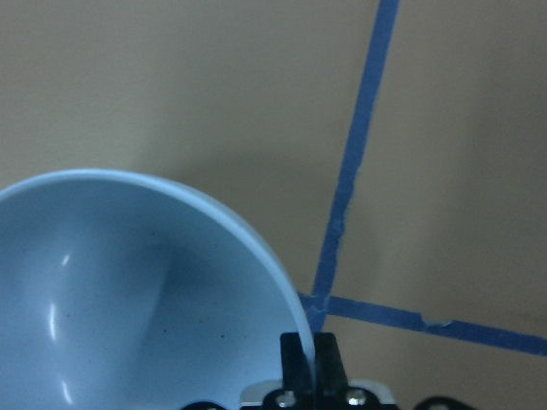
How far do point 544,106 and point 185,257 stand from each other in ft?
0.61

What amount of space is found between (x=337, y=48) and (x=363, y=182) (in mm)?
67

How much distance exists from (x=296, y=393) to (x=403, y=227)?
12.7 cm

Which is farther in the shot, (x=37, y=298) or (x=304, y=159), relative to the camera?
(x=304, y=159)

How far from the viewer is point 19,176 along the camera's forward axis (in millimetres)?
224

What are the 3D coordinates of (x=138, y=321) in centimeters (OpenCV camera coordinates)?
(-6.0, 5.2, 20.0)

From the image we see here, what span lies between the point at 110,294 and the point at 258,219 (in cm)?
7.6

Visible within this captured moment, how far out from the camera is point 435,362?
22.9 cm

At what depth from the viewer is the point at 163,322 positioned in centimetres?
20.2

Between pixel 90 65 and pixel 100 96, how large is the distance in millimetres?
16

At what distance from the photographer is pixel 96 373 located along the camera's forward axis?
19.5cm

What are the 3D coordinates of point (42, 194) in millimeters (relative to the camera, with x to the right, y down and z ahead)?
(-85, -4, 165)

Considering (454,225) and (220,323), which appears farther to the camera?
(454,225)

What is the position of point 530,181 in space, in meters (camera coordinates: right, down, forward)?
(0.127, -0.012, 0.222)

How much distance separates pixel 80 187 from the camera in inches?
6.69

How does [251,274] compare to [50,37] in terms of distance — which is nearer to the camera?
[251,274]

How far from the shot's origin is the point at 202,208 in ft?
0.55

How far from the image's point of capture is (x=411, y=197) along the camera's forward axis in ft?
0.73

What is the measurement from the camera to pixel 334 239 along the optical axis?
0.735 feet

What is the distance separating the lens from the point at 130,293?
7.85 inches

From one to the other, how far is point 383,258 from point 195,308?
0.10m
